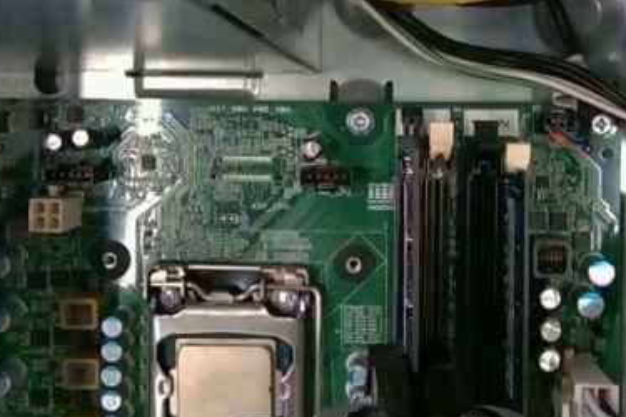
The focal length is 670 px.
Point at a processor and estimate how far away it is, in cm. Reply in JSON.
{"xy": [221, 389], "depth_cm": 19.5}
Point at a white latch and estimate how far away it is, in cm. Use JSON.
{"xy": [514, 155], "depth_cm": 17.8}
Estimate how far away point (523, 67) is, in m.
0.198
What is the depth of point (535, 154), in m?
0.200
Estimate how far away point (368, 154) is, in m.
0.201
